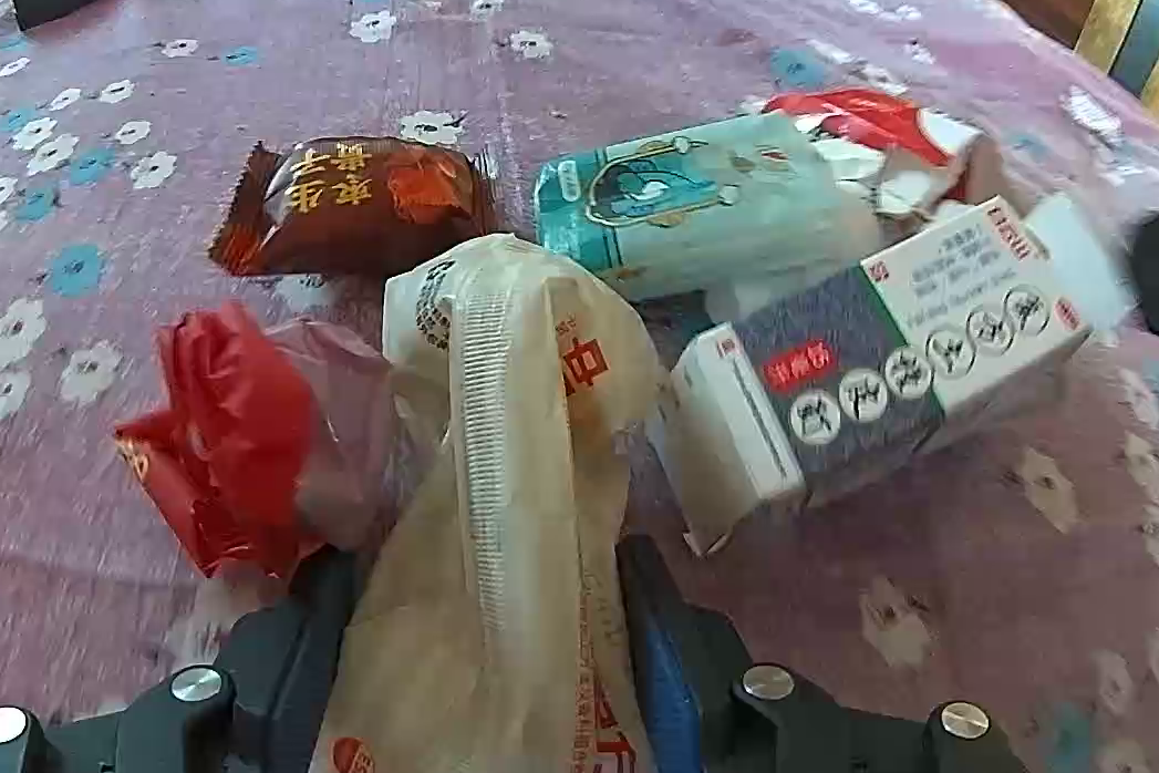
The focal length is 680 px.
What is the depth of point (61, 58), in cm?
27.9
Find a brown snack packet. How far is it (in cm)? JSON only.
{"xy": [366, 203], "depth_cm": 16.0}
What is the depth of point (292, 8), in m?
0.30
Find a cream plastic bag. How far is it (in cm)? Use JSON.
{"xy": [508, 526], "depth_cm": 10.1}
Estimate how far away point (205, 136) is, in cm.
22.5
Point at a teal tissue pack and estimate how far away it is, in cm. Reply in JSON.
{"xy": [687, 203], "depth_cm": 15.6}
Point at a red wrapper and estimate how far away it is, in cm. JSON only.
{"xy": [233, 435], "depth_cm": 9.5}
